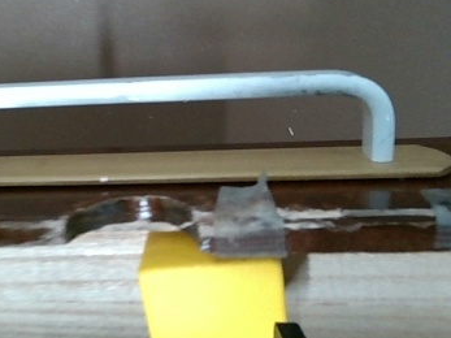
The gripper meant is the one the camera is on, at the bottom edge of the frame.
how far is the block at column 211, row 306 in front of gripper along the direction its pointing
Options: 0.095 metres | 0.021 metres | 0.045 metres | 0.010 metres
0.021 metres
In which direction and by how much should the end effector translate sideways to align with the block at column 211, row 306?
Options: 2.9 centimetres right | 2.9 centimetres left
2.9 centimetres right
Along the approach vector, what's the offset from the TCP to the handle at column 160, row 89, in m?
0.016 metres
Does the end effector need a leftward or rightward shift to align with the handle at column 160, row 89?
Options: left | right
right
